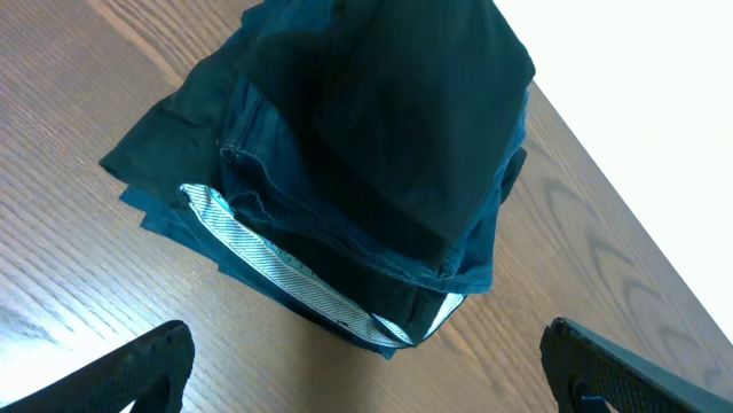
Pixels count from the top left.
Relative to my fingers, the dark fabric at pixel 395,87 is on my right.
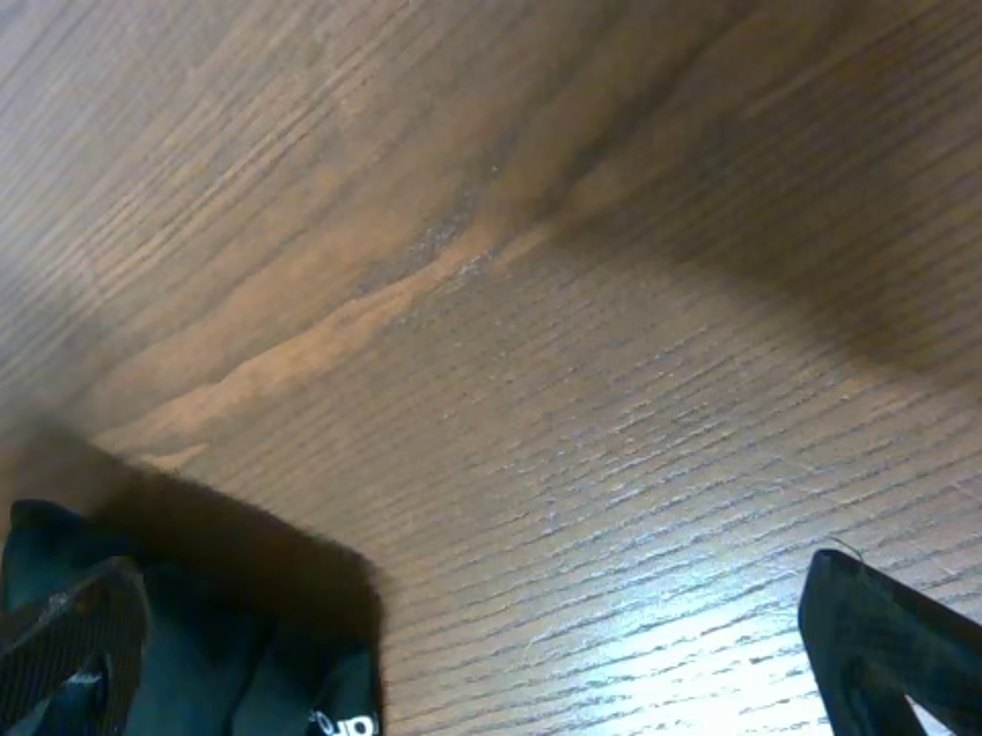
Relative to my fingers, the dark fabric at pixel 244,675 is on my left.
